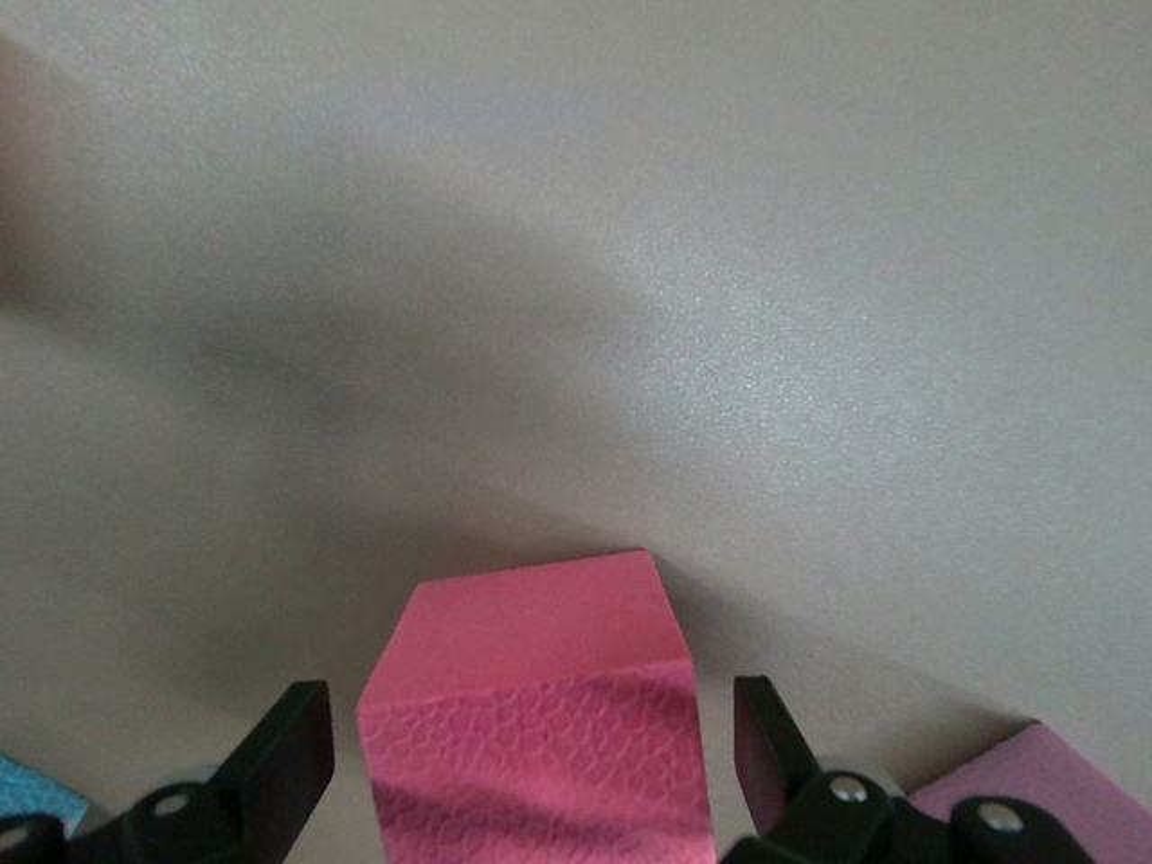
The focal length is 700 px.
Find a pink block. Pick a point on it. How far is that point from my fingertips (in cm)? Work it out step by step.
Where the fingertips would meet: at (534, 688), depth ≈ 16.4 cm
Pink block: at (530, 724), depth ≈ 12.0 cm
Forward = object depth − fingertip depth = 12.0 − 16.4 = -4.4 cm
Right of the fingertips ≈ 0.2 cm
Down from the fingertips ≈ -1.0 cm
Distance = √(forward² + right² + down²) = √((-4.4)² + 0.2² + (-1.0)²) = 4.5 cm
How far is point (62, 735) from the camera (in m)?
0.180
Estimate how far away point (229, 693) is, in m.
0.180
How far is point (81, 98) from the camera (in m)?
0.159
